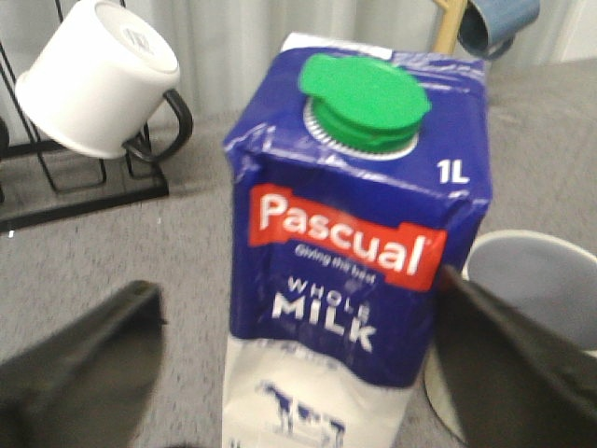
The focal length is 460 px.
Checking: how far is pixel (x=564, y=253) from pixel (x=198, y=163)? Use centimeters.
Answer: It's about 34.7cm.
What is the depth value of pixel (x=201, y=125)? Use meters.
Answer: 0.548m or so.
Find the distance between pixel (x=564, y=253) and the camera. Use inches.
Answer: It's roughly 9.3in from the lens.
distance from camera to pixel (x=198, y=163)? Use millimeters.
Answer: It's 476mm away.
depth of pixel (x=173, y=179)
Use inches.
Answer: That's 17.7in.
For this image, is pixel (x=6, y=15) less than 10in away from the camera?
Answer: no
